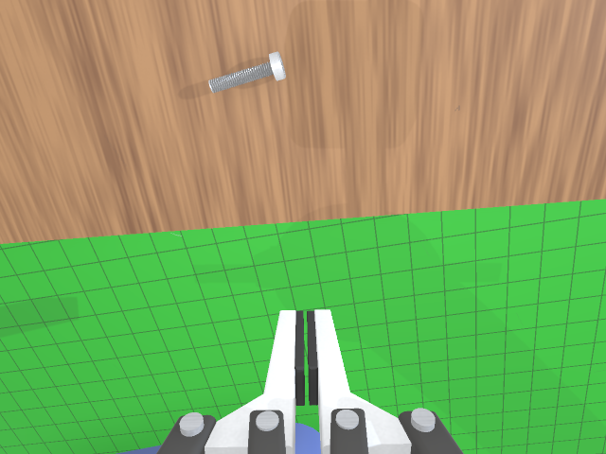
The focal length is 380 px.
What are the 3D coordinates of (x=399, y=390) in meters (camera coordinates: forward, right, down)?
(0.212, 0.053, 0.090)

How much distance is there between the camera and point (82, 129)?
0.16 metres

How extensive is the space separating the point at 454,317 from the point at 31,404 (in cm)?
24.5

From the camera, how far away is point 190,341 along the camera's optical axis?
0.20 metres

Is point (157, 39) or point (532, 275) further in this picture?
point (532, 275)

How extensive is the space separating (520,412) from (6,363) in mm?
289

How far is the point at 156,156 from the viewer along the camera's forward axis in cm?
16.1

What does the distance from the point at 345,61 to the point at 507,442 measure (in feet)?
0.76

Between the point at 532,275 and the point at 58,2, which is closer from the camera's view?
the point at 58,2

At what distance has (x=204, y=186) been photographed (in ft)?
0.54

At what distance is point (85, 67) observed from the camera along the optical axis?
0.482 feet

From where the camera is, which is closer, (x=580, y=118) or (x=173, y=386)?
(x=580, y=118)

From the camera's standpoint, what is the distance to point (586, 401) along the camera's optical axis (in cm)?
21.1

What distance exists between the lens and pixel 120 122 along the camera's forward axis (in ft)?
0.51

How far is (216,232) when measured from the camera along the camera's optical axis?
0.17 metres

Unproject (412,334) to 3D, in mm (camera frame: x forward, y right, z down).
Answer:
(196, 56, 55)

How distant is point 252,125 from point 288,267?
0.07 metres
